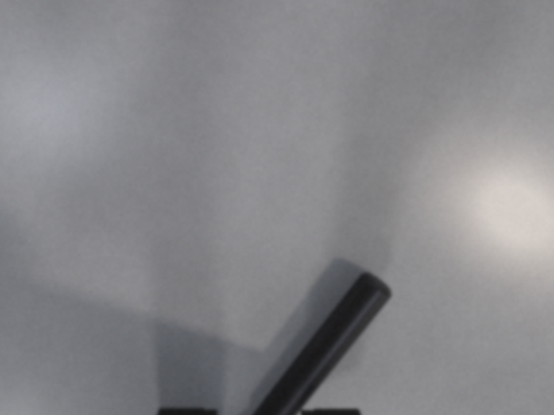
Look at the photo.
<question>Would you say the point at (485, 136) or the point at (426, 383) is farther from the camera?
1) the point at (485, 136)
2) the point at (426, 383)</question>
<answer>2</answer>
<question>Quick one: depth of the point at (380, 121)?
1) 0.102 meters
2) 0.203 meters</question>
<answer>1</answer>
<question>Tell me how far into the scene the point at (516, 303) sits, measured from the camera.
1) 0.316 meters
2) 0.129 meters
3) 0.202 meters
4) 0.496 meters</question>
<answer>2</answer>
